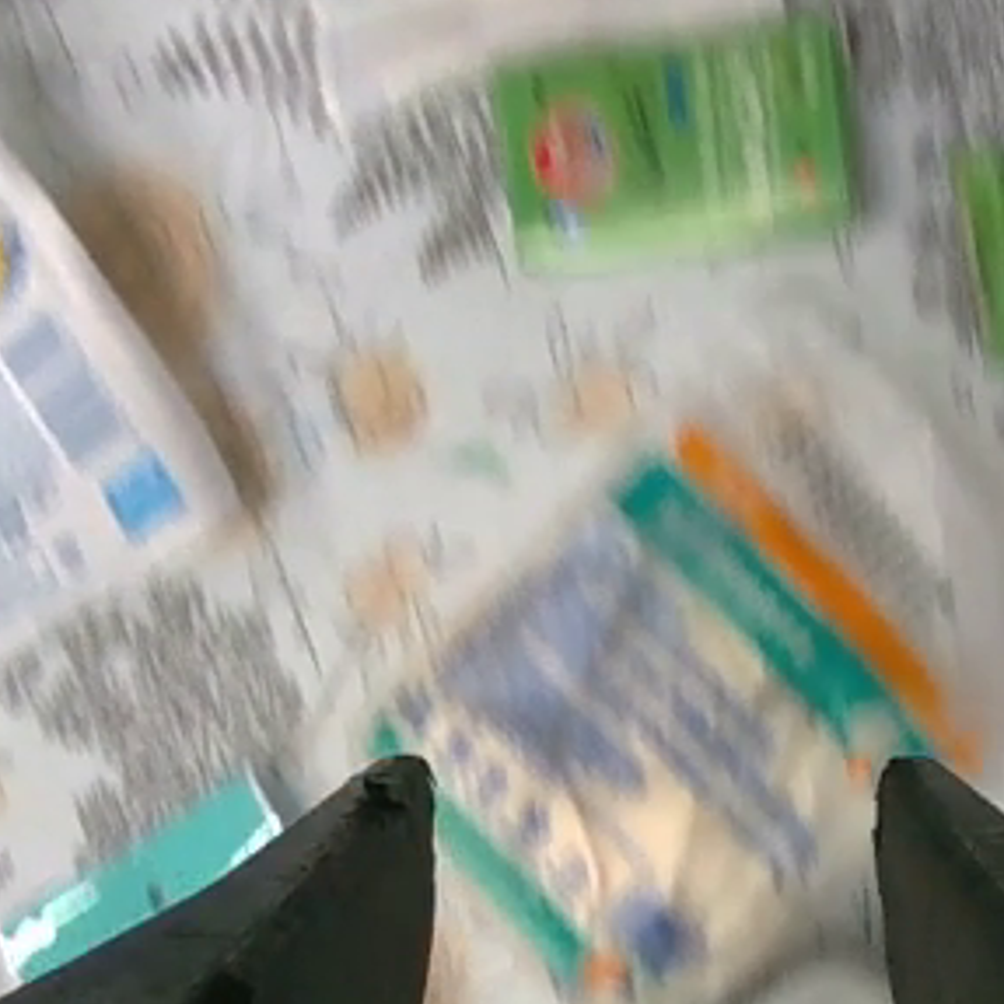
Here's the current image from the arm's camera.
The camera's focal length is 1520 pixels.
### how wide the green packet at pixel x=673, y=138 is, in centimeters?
4 centimeters wide.

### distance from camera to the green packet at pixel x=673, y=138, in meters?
About 0.25 meters.

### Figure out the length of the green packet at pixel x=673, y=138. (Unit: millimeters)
Around 59 millimeters long.

